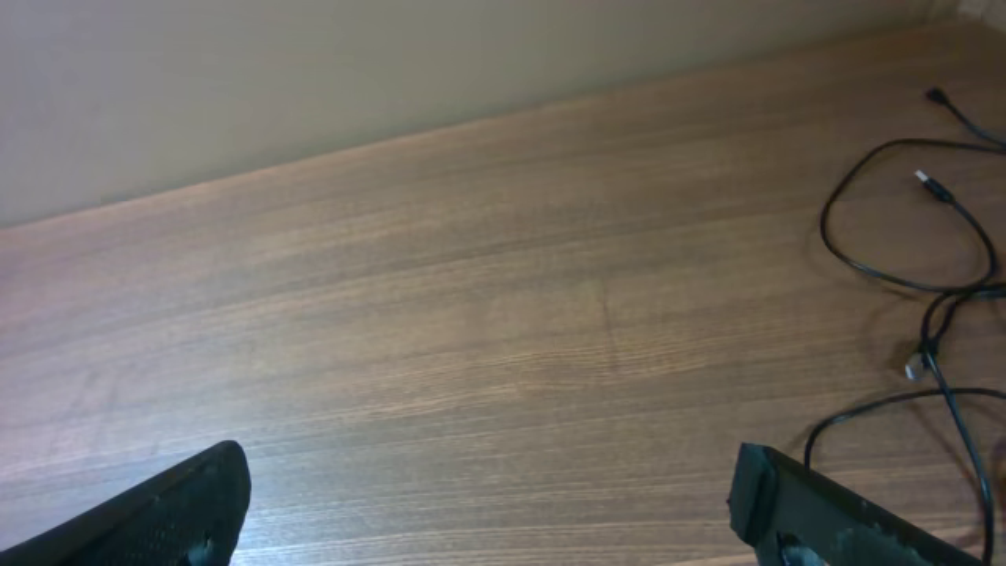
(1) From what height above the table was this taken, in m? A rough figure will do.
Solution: 0.34
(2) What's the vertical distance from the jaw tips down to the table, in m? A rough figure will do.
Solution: 0.25
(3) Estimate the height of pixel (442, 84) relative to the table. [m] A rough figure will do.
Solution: 0.05
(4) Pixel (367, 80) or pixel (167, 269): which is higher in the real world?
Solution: pixel (367, 80)
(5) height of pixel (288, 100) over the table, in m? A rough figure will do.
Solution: 0.07
